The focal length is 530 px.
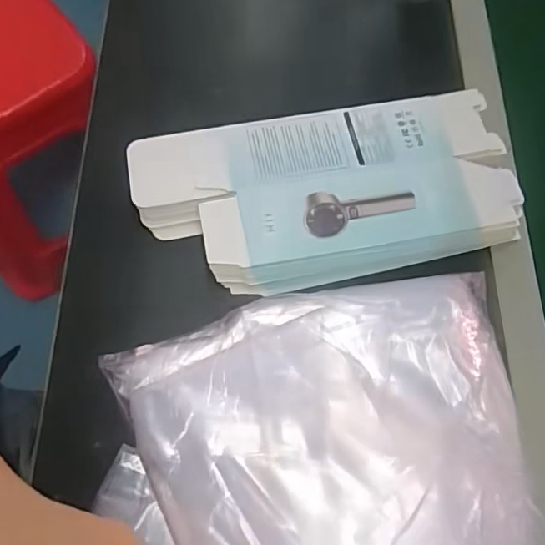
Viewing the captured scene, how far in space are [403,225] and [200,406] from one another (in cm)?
18.2

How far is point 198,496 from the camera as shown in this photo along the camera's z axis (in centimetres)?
30.5

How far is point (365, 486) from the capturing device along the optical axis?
0.979 feet

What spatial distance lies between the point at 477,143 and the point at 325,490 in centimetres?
26.7

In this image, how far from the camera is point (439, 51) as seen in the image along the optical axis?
0.610 metres

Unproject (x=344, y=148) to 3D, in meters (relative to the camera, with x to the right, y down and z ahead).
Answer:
(0.053, -0.091, 0.386)

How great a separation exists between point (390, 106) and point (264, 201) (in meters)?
0.126

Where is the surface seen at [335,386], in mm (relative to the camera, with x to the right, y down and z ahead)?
(37, 66, 306)

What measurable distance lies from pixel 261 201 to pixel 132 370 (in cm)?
14.3

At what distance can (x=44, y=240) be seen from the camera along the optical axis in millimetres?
962

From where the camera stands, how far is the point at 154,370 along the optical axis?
0.334 m

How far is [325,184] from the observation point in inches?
14.75

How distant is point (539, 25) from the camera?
25.94 inches

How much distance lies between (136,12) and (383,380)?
380mm

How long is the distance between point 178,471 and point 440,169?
273 mm

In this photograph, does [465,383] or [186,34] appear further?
[186,34]

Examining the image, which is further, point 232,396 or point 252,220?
point 252,220

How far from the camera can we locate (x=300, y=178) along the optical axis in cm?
37.5

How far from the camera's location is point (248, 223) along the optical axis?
36.4cm

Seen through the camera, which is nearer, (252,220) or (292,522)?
(292,522)

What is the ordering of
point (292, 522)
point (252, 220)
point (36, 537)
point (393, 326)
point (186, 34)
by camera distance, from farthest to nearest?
point (186, 34), point (252, 220), point (393, 326), point (292, 522), point (36, 537)

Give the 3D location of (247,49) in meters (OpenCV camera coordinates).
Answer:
(-0.024, -0.214, 0.507)

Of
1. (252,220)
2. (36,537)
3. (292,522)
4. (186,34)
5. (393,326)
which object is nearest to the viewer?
(36,537)
